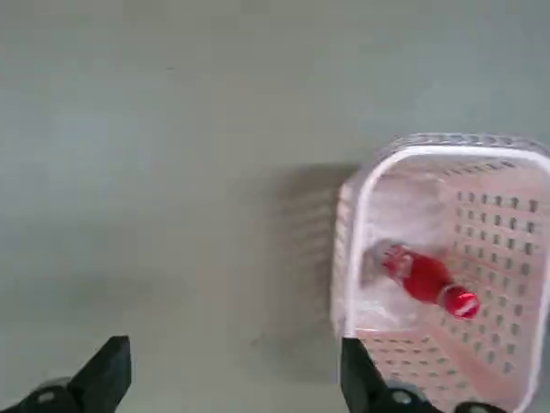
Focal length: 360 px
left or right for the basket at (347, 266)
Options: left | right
right
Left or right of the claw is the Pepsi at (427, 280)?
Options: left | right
right
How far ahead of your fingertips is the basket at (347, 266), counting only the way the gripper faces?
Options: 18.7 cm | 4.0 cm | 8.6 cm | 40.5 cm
18.7 cm
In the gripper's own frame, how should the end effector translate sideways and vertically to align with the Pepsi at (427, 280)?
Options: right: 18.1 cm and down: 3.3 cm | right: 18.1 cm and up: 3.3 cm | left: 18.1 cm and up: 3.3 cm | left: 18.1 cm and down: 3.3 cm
right: 18.1 cm and down: 3.3 cm
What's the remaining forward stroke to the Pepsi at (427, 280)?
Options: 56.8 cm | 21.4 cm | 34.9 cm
21.4 cm
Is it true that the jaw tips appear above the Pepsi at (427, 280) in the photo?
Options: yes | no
no
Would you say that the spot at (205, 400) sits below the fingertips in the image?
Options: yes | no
yes
